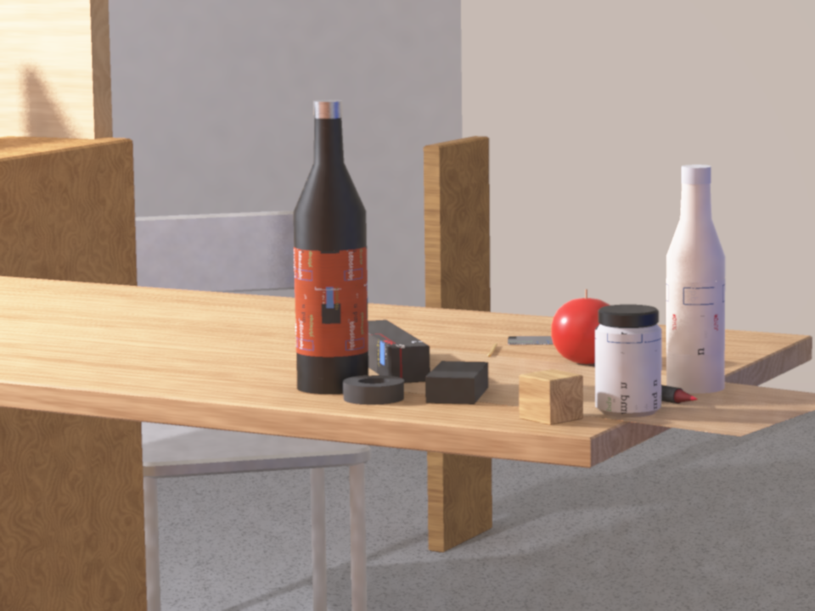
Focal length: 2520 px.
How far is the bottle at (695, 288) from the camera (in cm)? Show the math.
Physical span ≈ 23.4 cm
Edges: (695, 165), (695, 393)
Span in pixels = 393 − 165 = 228 px
Distance = focal length × physical span ÷ span in pixels = 2520 × 23.4 ÷ 228 = 258.6 cm
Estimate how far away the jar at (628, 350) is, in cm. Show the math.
Physical span ≈ 11.0 cm
Edges: (628, 305), (628, 417)
Span in pixels = 417 − 305 = 112 px
Distance = focal length × physical span ÷ span in pixels = 2520 × 11.0 ÷ 112 = 247.5 cm
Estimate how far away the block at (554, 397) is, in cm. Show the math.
Physical span ≈ 6.1 cm
Edges: (519, 397), (582, 397)
Span in pixels = 582 − 519 = 63 px
Distance = focal length × physical span ÷ span in pixels = 2520 × 6.1 ÷ 63 = 244.0 cm
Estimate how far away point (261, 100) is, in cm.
699.0
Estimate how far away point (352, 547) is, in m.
4.615
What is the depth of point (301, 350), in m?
2.619
